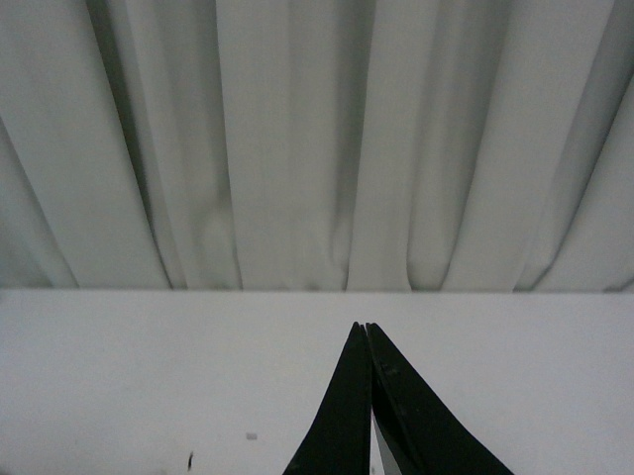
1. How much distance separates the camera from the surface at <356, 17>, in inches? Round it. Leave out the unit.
14
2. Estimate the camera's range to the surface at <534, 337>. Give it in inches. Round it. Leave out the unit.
18
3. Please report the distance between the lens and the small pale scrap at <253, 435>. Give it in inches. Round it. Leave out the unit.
14
